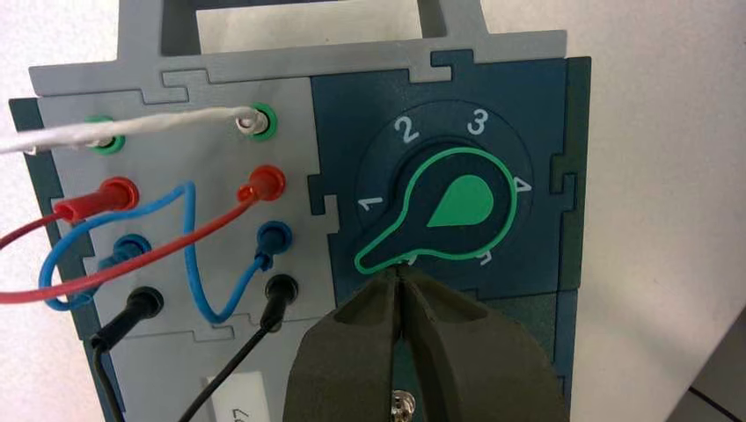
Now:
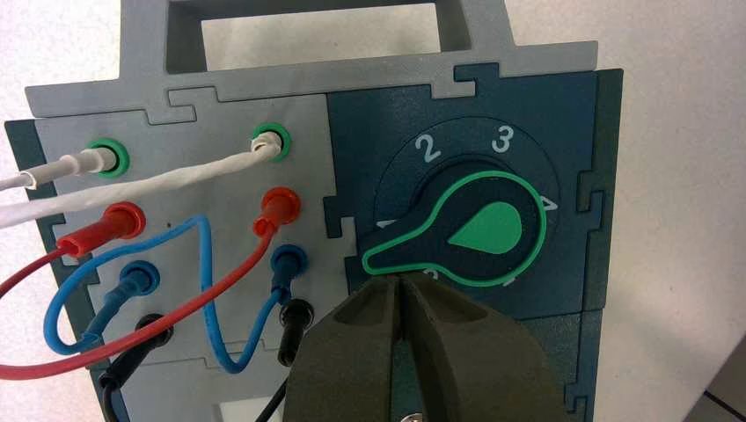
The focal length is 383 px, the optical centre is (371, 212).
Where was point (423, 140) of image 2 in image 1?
[402, 122]
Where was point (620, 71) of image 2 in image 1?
[588, 59]
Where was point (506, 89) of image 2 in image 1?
[480, 74]
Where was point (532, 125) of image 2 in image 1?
[505, 109]
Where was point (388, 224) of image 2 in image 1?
[369, 203]
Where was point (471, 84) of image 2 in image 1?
[446, 69]
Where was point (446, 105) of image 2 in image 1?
[423, 89]
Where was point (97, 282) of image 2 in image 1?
[91, 255]
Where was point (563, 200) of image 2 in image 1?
[536, 181]
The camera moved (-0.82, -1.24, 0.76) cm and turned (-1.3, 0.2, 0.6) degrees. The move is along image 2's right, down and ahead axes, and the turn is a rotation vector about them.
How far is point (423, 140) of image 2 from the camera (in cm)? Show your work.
Match in image 1: (402, 122)
Lens distortion: small
Without the rotation = (402, 122) rotated by (1.3, -0.2, -0.6) degrees = (400, 112)
Shift in y = 112 − 140 = -28 px
Pixels from centre = 112 − 212 = -100 px
Depth = (focal length × move down − pixels from centre × move ahead) / shift = (383 × (-1.24) − (-100) × 0.76) / (-28) = (-474.92 − (-76)) / (-28) = -398.92 / (-28) = 14.2 cm
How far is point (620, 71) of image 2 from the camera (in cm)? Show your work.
Match in image 1: (588, 59)
Lens distortion: small
Without the rotation = (588, 59) rotated by (1.3, -0.2, -0.6) degrees = (587, 47)
Shift in x = 587 − 620 = -33 px
Pixels from centre = 587 − 371 = 216 px
Depth = (focal length × move right − pixels from centre × move ahead) / shift = (383 × (-0.82) − 216 × 0.76) / (-33) = (-314.06 − 164.16) / (-33) = -478.22 / (-33) = 14.5 cm
